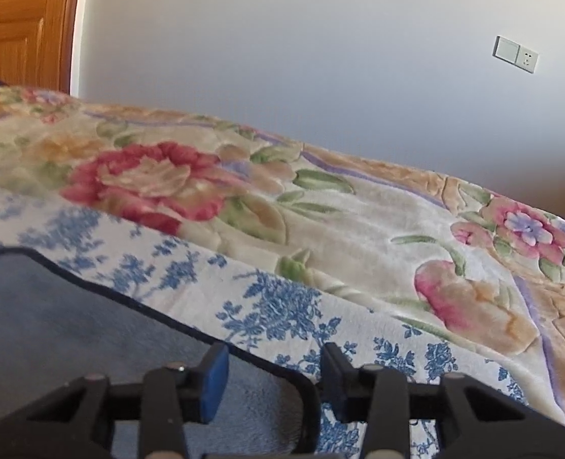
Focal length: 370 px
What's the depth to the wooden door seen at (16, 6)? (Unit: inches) 41.9 inches.
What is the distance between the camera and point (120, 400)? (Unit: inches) 3.1 inches.
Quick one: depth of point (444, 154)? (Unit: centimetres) About 130.5 centimetres from the camera.
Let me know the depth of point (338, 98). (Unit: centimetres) Maybe 134.5 centimetres.
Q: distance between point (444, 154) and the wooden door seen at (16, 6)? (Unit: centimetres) Estimated: 185.0 centimetres.
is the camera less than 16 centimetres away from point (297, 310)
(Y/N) N
